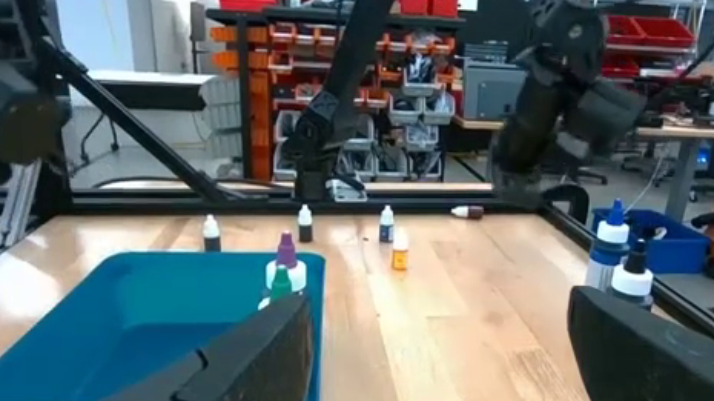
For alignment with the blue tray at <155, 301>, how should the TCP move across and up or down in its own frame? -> Left 224 mm, down 166 mm.
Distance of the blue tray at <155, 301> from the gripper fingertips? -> Around 402 mm.
